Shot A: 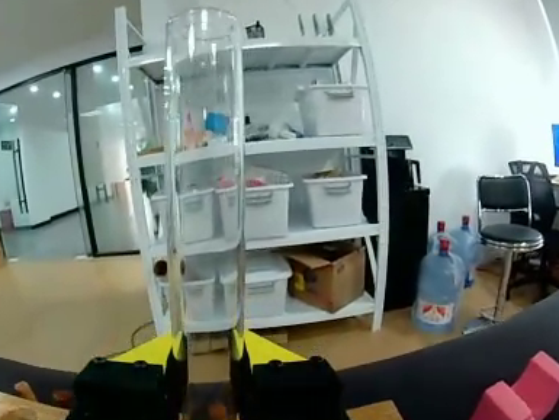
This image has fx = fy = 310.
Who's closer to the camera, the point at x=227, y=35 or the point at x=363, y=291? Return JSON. {"value": "point at x=227, y=35"}
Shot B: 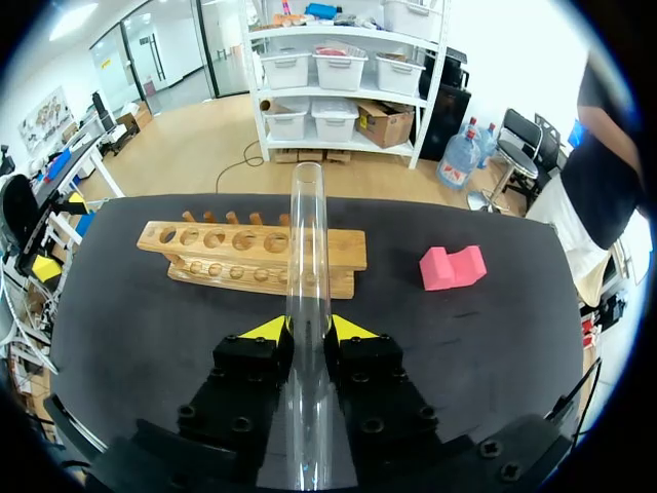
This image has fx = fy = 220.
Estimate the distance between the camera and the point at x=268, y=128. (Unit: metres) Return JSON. {"value_m": 1.5}
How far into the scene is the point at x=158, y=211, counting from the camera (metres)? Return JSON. {"value_m": 0.3}
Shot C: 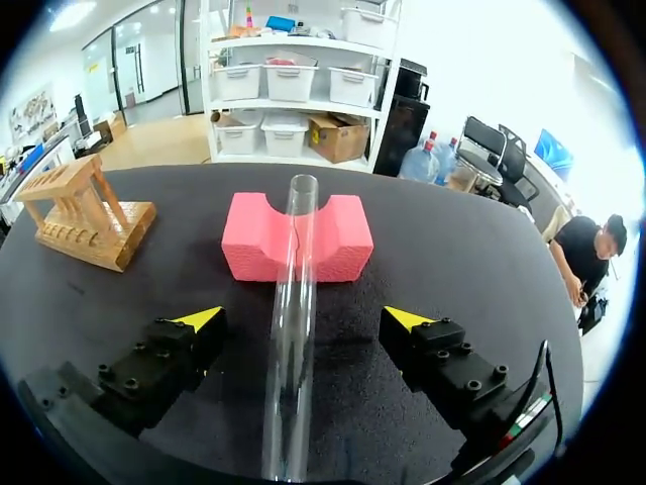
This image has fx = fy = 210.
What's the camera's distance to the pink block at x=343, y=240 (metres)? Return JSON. {"value_m": 0.1}
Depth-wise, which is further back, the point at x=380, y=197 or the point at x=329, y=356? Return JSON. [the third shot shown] {"value": "point at x=380, y=197"}
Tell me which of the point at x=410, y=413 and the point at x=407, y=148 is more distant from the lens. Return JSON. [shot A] {"value": "point at x=407, y=148"}
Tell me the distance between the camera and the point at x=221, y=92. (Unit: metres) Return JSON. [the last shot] {"value_m": 1.0}
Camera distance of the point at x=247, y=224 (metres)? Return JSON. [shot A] {"value_m": 1.3}
